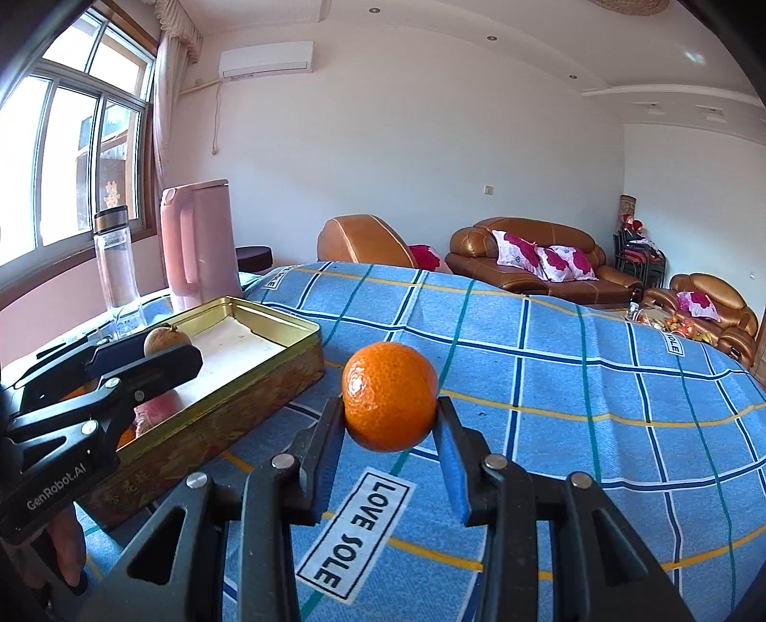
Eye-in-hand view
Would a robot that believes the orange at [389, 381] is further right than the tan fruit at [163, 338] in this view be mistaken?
no
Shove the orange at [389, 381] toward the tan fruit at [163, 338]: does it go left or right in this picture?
left
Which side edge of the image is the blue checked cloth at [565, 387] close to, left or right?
right
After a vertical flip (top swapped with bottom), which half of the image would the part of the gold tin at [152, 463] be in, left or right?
left
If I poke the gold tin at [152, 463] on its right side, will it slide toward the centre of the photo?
no
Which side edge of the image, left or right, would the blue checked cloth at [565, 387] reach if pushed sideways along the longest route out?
left
